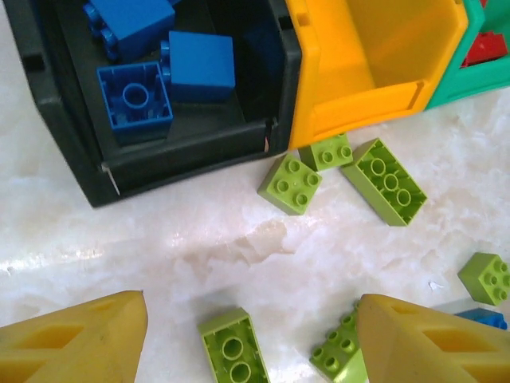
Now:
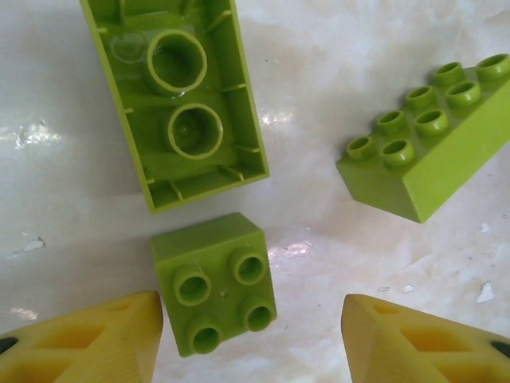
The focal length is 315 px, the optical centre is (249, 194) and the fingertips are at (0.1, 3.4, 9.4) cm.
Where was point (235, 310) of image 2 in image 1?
out of view
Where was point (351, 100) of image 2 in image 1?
[312, 326]
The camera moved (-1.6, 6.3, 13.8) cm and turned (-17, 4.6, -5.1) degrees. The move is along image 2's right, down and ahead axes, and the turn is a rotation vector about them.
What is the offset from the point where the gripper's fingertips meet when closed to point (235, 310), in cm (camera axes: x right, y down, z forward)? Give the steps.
Same point in image 1: out of view, so can't triangulate
Depth ≈ 9.1 cm
Right of the camera = (x - centre x) · depth / focal length = (235 - 249) · 9.1 / 315 = -0.4 cm
Down from the camera = (y - centre y) · depth / focal length = (310 - 194) · 9.1 / 315 = 3.4 cm
Offset = (right, down, depth) - fingertips = (-0.4, 3.4, 9.1) - (0.1, 3.4, 9.4) = (-0.5, 0.0, -0.3) cm
Between the fingers? yes
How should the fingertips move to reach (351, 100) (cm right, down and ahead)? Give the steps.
Same point in image 1: (312, 326)
Lens distortion: small
With the camera's turn undone = (312, 326) rotated by (17, -4.6, 5.1) degrees = (275, 228)
Disparity in y = 228 - 100 = 128 px
Pixels from centre = 228 - 194 = 34 px
Depth = (focal length · move down - pixels from centre · move ahead) / disparity = (315 · 6.3 - 34 · 13.8) / 128 = (1984.5 - 469.2) / 128 = 1515.3 / 128 = 11.8 cm
Right of the camera = (x - centre x) · depth / focal length = (351 - 249) · 11.8 / 315 = 3.8 cm
Down from the camera = (y - centre y) · depth / focal length = (100 - 194) · 11.8 / 315 = -3.5 cm
Offset = (right, down, depth) - fingertips = (3.8, -3.5, 11.8) - (0.1, 3.4, 9.4) = (3.7, -6.9, 2.4) cm
Between the fingers? no
